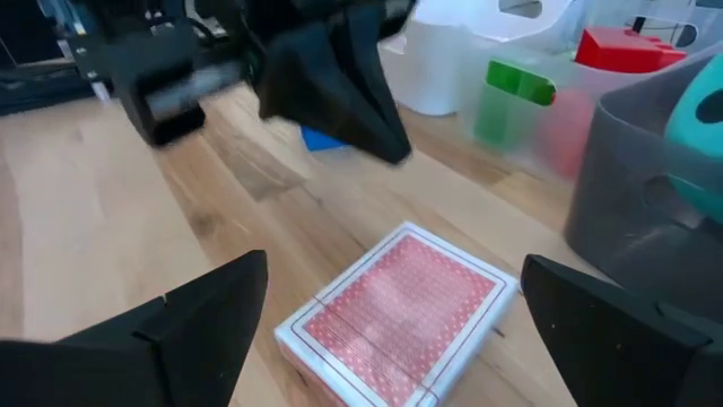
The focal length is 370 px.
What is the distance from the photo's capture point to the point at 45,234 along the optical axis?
0.755ft

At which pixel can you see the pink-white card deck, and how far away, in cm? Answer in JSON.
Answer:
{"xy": [395, 311], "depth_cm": 15.8}

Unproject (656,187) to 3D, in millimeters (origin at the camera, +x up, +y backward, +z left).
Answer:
(7, -151, -122)

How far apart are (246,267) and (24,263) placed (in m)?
0.204

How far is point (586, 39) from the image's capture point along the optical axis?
0.979 ft

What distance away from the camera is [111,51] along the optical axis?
129 millimetres

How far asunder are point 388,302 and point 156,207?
179mm

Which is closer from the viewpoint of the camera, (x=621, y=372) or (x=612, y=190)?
(x=621, y=372)

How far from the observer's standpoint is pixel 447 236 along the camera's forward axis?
218 mm

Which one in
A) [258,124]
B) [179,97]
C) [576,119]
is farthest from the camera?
[258,124]

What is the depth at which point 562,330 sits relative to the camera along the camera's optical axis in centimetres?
8.8

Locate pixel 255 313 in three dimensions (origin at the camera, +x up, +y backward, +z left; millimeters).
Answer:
(-29, -97, 28)

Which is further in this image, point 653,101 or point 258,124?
point 258,124

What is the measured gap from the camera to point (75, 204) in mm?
253

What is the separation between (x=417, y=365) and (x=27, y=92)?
1.509 ft

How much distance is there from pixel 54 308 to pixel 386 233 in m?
0.179

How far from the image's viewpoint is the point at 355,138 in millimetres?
187

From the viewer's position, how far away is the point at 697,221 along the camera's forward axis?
0.142 metres
